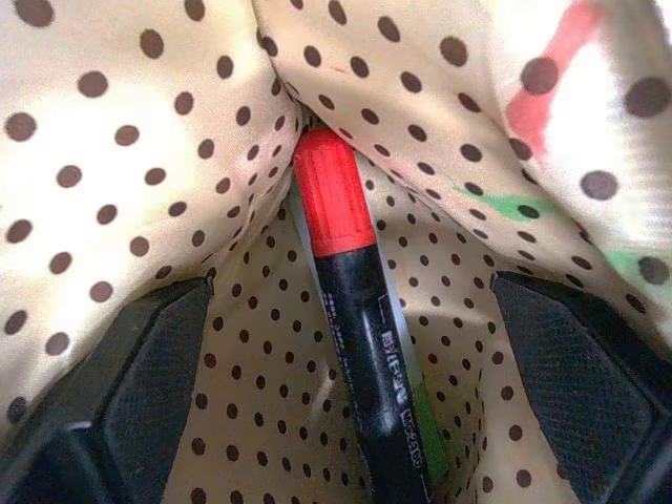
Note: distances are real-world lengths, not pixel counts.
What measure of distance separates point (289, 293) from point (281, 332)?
0.013 metres

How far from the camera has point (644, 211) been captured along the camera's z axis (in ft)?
0.186

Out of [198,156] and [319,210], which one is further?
[319,210]

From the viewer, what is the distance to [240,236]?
0.119m

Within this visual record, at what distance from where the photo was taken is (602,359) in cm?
6.5

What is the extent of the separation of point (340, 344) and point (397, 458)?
0.117 feet

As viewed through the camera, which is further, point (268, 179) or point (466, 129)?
point (268, 179)

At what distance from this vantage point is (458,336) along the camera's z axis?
0.437 feet

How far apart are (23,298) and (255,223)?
0.065 meters

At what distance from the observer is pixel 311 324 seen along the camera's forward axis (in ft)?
0.466

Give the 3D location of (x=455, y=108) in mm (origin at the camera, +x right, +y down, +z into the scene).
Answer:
(21, -24, 71)

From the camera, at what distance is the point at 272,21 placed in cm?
8.1

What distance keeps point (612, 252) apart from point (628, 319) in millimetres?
16

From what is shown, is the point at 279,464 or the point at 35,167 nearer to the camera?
the point at 35,167

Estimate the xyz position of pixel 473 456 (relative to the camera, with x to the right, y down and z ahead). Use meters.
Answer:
(0.043, 0.061, 0.123)

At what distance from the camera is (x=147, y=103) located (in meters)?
0.072

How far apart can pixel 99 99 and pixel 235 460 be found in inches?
3.65

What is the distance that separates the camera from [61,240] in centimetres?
7.1

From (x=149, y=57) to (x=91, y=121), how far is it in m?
0.014

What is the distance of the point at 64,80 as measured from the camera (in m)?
0.063

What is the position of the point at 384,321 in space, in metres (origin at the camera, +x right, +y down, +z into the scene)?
(0.016, 0.020, 0.119)
